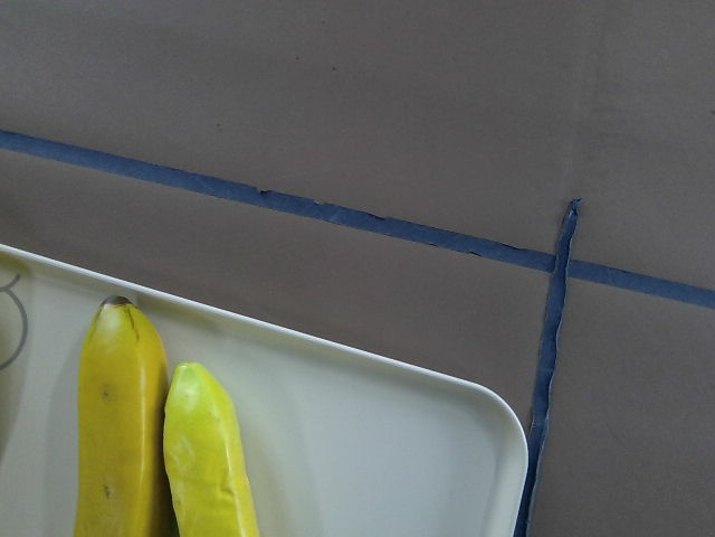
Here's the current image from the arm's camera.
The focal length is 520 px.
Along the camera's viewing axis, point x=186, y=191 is 10.7 in out.
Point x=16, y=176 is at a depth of 10.6 in.
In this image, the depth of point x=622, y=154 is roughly 11.5 in.
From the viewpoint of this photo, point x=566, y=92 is 11.6 in away.
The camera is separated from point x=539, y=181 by 11.2 in.
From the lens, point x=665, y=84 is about 11.8 in away.
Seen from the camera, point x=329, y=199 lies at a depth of 10.9 in.
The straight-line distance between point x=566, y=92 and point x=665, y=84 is 2.4 in.
